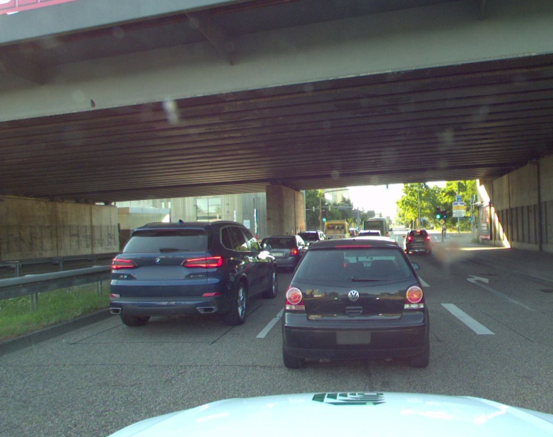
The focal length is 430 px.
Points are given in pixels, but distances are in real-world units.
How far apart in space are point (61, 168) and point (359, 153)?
14.5 meters

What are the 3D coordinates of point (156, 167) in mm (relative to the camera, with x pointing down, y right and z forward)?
(-2551, -5873, 23523)

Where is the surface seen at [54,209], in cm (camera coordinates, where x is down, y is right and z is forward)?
(-71, -1762, 3871)

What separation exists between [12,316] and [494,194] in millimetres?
28578

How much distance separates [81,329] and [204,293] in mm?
2385

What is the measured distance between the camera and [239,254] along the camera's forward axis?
7.54 m

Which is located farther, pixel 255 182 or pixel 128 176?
pixel 255 182

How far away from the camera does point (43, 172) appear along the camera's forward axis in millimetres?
24942

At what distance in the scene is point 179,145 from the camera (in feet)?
58.8

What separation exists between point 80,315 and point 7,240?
3040 cm

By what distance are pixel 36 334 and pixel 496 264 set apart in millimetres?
14664

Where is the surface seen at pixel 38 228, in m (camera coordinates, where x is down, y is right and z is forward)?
(0.82, -17.99, 36.97)

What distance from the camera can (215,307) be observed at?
6.83 metres

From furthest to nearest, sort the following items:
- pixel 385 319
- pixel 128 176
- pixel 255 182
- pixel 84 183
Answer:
pixel 255 182 > pixel 84 183 > pixel 128 176 > pixel 385 319

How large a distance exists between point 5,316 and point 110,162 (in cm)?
1432

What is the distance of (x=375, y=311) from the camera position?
4319mm

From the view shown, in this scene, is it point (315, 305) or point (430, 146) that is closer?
point (315, 305)

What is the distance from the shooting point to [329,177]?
3016cm

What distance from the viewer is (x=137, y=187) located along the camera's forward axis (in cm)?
3269

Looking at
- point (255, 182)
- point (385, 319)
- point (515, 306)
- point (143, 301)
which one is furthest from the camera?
point (255, 182)

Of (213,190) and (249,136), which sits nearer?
(249,136)

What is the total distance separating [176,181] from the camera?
30.3m

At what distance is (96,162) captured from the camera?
21.8 m
